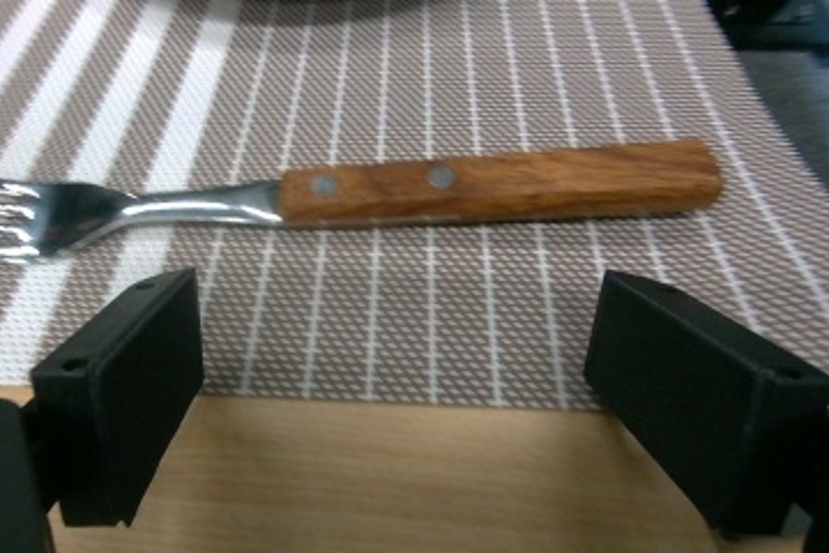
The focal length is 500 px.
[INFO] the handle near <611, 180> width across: 14 mm
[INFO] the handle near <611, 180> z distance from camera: 108 mm
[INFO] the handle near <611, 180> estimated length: 95 mm
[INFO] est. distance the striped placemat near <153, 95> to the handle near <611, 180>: 126 mm
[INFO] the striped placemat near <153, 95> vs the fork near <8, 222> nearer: the fork
